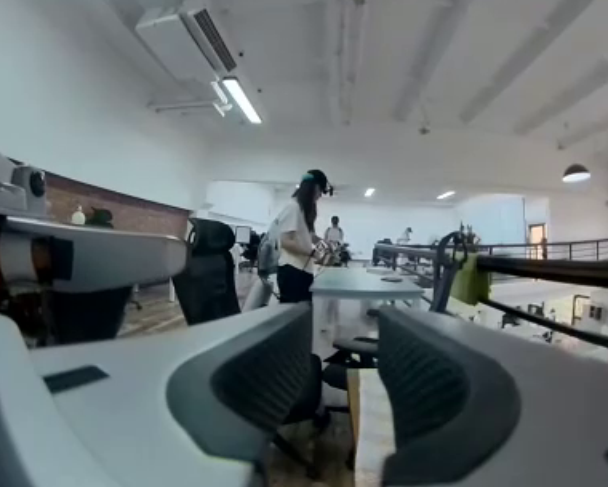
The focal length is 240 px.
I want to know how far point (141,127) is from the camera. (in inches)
121 in
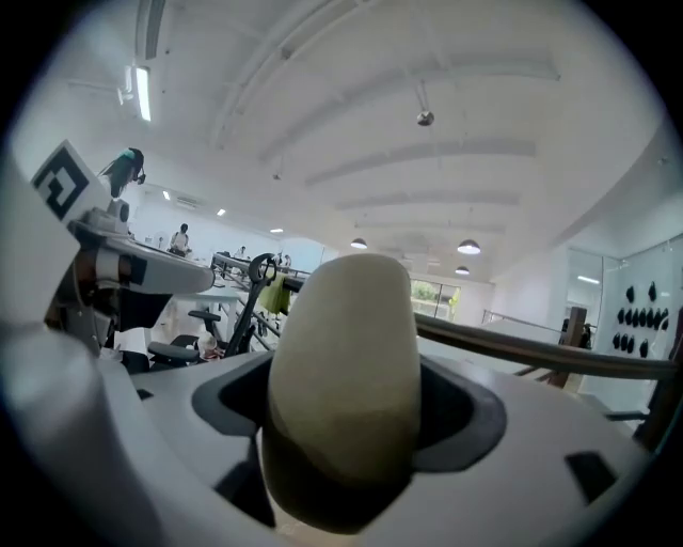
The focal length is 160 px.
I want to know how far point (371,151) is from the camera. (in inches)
108 in
